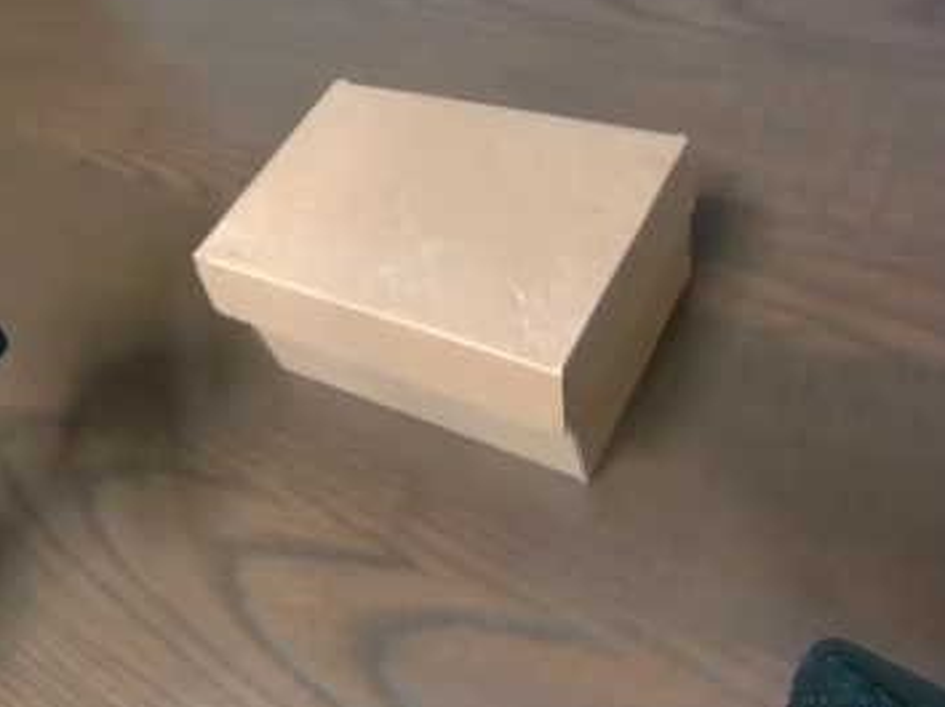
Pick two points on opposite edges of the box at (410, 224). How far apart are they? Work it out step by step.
Actual size ≈ 21.2 cm
Opposite edges: (262, 169), (662, 319)
Apparent size = √((662 - 262)² + (319 - 169)²) = 427 px
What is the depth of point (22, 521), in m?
0.512
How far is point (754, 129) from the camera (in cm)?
49.6
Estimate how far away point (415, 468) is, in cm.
45.0
